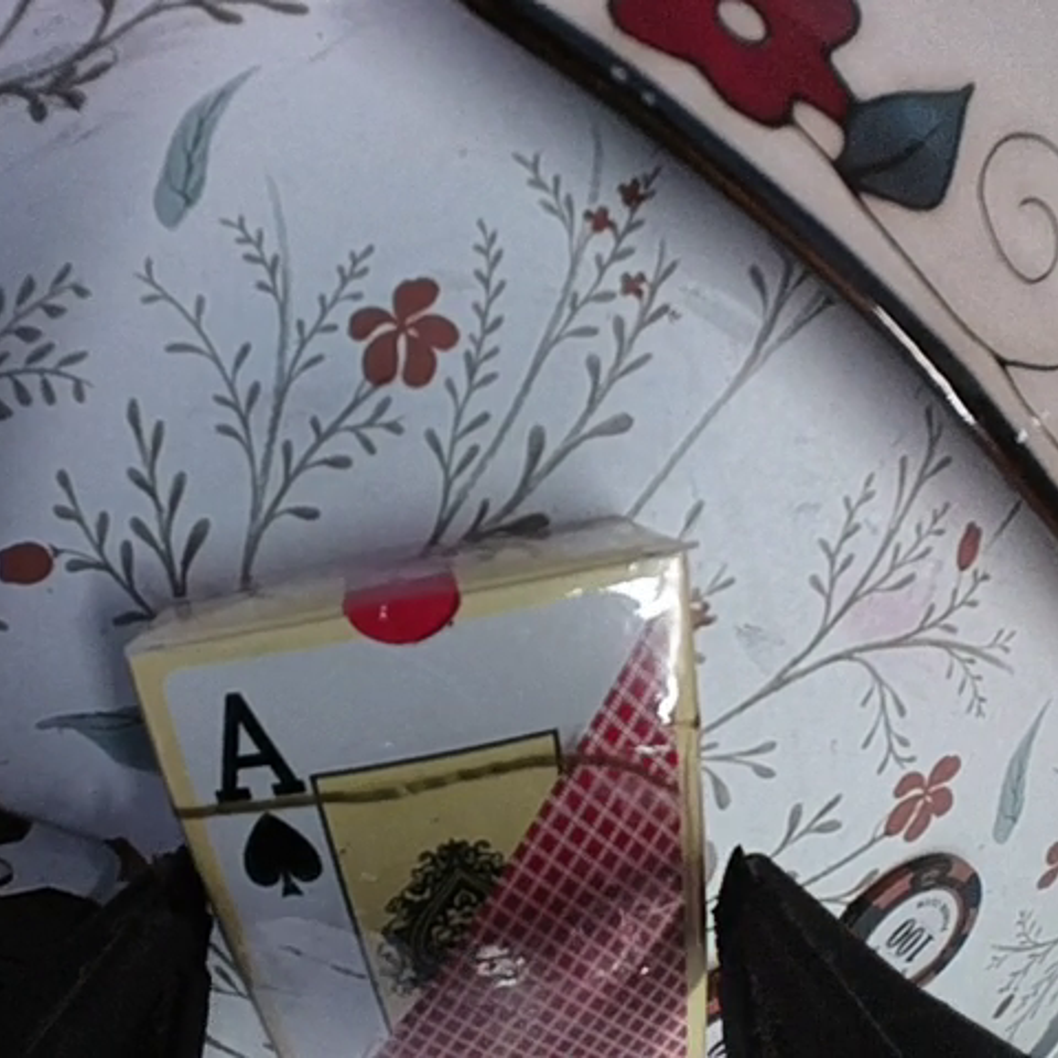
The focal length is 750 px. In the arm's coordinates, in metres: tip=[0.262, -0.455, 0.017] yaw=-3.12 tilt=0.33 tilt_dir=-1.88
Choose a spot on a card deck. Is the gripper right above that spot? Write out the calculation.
Card deck: at (424, 772)
Going straight down, the gripper lands at: (463, 898)
Error right in the picture: about -0.005 m
Error up in the picture: about 0.024 m
Picture right, in the arm's axes = (cos(yaw), sin(yaw)) = (cos(-3.12), sin(-3.12)) = (-1.000, -0.022)
Picture up, in the arm's axes = (-sin(yaw), cos(yaw)) = (0.022, -1.000)
Move = error right * picture right + error up * picture up = -0.005 * (-1.000, -0.022) + 0.024 * (0.022, -1.000) = (0.006, -0.024) m
New position = tip + move = (0.262, -0.455) + (0.006, -0.024) = (0.268, -0.479) m
Distance to move = sqrt(0.006^2 + (-0.024)^2) = 0.025 m
Lined up (within 0.02 m)? 0.025 >= 0.02, so no
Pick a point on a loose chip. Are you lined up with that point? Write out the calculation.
Loose chip: at (909, 904)
Going straight down, the gripper lands at: (463, 898)
Error right in the picture: about 0.089 m
Error up in the picture: about -0.028 m
Picture right, in the arm's axes = (cos(yaw), sin(yaw)) = (cos(-3.12), sin(-3.12)) = (-1.000, -0.022)
Picture up, in the arm's axes = (-sin(yaw), cos(yaw)) = (0.022, -1.000)
Move = error right * picture right + error up * picture up = 0.089 * (-1.000, -0.022) + (-0.028) * (0.022, -1.000) = (-0.090, 0.026) m
New position = tip + move = (0.262, -0.455) + (-0.090, 0.026) = (0.172, -0.429) m
Distance to move = sqrt((-0.090)^2 + 0.026^2) = 0.094 m
Lined up (within 0.02 m)? 0.094 >= 0.02, so no
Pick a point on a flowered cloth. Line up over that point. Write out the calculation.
Flowered cloth: at (93, 331)
Going straight down, the gripper lands at: (463, 898)
Error right in the picture: about -0.048 m
Error up in the picture: about 0.077 m
Picture right, in the arm's axes = (cos(yaw), sin(yaw)) = (cos(-3.12), sin(-3.12)) = (-1.000, -0.022)
Picture up, in the arm's axes = (-sin(yaw), cos(yaw)) = (0.022, -1.000)
Move = error right * picture right + error up * picture up = -0.048 * (-1.000, -0.022) + 0.077 * (0.022, -1.000) = (0.050, -0.076) m
New position = tip + move = (0.262, -0.455) + (0.050, -0.076) = (0.312, -0.531) m
Distance to move = sqrt(0.050^2 + (-0.076)^2) = 0.091 m
Lined up already (within 0.02 m)? 0.091 >= 0.02, so no
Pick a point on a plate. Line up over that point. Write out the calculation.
Plate: at (995, 199)
Going straight down, the gripper lands at: (463, 898)
Error right in the picture: about 0.085 m
Error up in the picture: about 0.101 m
Picture right, in the arm's axes = (cos(yaw), sin(yaw)) = (cos(-3.12), sin(-3.12)) = (-1.000, -0.022)
Picture up, in the arm's axes = (-sin(yaw), cos(yaw)) = (0.022, -1.000)
Move = error right * picture right + error up * picture up = 0.085 * (-1.000, -0.022) + 0.101 * (0.022, -1.000) = (-0.083, -0.103) m
New position = tip + move = (0.262, -0.455) + (-0.083, -0.103) = (0.179, -0.558) m
Distance to move = sqrt((-0.083)^2 + (-0.103)^2) = 0.132 m
Lined up already (within 0.02 m)? 0.132 >= 0.02, so no
